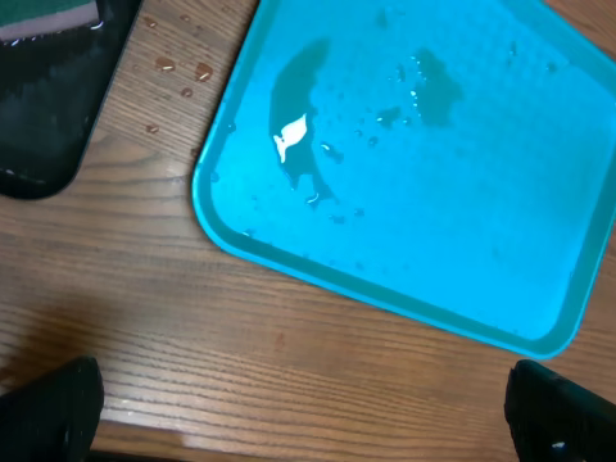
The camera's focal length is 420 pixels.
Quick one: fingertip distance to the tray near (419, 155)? 288 millimetres.
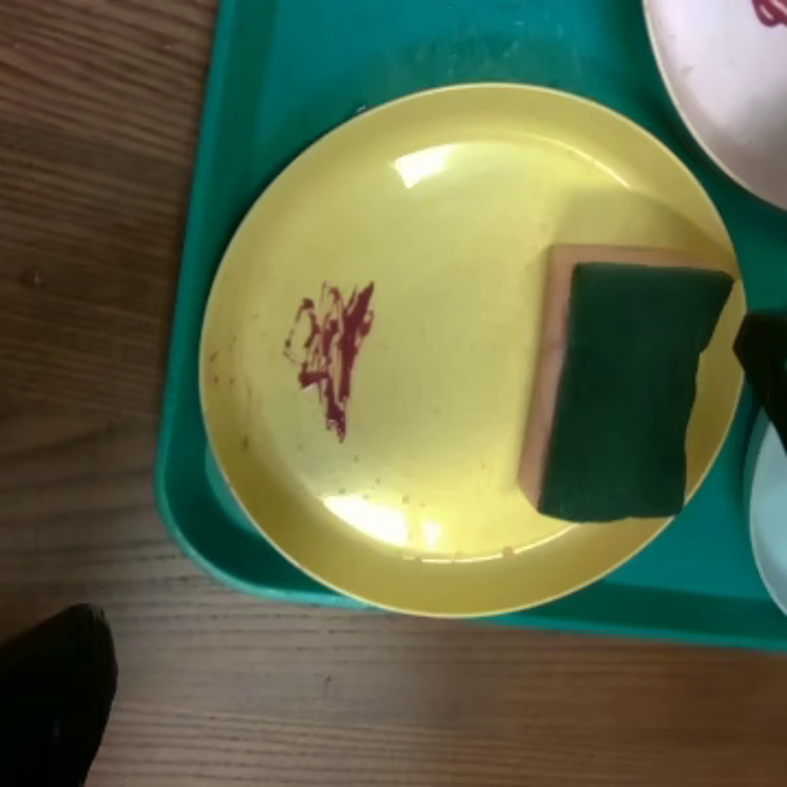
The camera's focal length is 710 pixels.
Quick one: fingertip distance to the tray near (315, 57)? 188 millimetres.
